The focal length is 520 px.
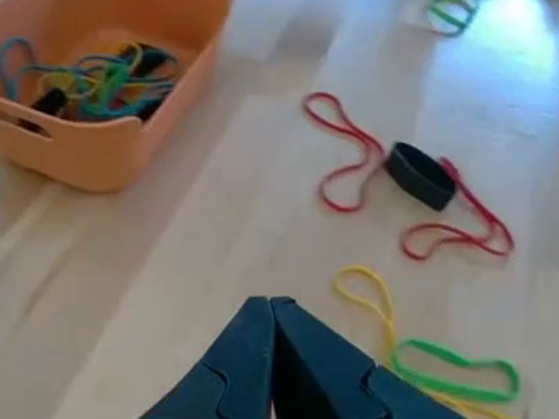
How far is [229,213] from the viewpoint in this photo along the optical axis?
0.358 meters

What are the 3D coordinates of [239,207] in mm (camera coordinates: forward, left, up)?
(362, 29, 1)

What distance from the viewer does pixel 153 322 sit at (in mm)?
297

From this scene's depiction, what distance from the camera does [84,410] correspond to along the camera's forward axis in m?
0.259

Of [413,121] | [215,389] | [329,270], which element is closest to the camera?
[215,389]

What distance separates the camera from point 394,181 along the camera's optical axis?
1.317 ft

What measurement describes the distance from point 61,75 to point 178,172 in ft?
0.417

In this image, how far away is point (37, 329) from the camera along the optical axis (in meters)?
0.281

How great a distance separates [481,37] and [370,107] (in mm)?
172

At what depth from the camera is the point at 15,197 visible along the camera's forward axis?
0.336m

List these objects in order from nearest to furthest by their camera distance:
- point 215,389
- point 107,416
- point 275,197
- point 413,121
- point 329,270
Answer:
point 215,389
point 107,416
point 329,270
point 275,197
point 413,121

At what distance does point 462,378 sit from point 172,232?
198mm

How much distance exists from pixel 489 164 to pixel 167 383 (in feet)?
0.990

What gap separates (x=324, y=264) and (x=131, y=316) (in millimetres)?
130

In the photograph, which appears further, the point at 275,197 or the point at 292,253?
the point at 275,197

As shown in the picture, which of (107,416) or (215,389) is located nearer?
(215,389)

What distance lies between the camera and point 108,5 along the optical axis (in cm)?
44.2

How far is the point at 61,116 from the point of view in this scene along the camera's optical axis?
368mm

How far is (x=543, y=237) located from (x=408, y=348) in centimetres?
14.5

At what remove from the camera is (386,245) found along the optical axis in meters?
0.363

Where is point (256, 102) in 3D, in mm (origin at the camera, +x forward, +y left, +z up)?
(435, 21, 89)

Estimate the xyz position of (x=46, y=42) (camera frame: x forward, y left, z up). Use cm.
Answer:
(39.7, 18.8, 13.6)

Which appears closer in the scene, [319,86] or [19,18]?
[19,18]
